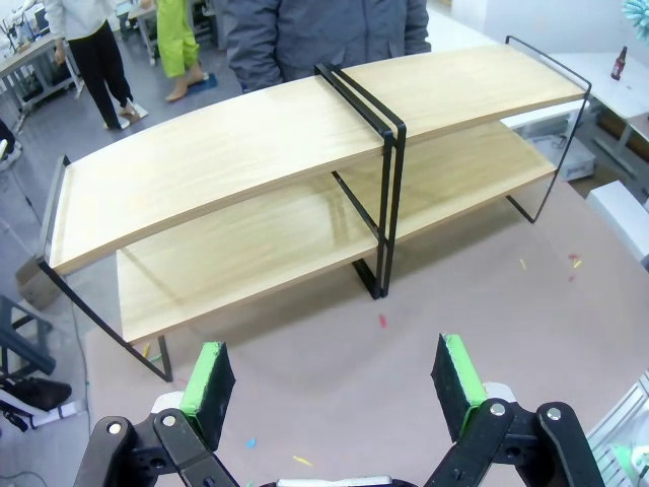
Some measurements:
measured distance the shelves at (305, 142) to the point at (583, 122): 269.7 centimeters
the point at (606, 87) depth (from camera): 128.7 centimeters
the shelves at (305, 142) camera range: 40.0 centimeters
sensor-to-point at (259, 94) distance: 47.9 centimeters
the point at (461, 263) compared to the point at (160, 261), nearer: the point at (160, 261)
